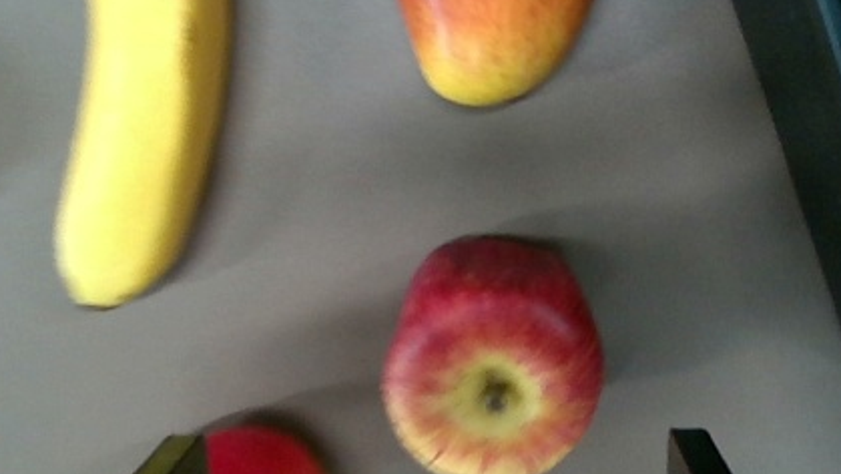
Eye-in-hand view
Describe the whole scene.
Several pieces of fruit or fruit-like objects are spread out on a plain grey surface, including a yellow banana and a red and yellow apple. A red and orange fruit is cut off by the top edge, and a rounded red object is partly visible at the bottom. Dark tips, likely from the gripper, show along the bottom edge.
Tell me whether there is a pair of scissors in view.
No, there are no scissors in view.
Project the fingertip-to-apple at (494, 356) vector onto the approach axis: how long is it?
5.6 centimeters
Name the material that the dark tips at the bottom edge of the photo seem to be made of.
Possibly plastic or rubber
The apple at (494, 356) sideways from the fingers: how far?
right 1.1 centimeters
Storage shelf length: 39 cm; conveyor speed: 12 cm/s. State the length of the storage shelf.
The storage shelf is 39 cm long.
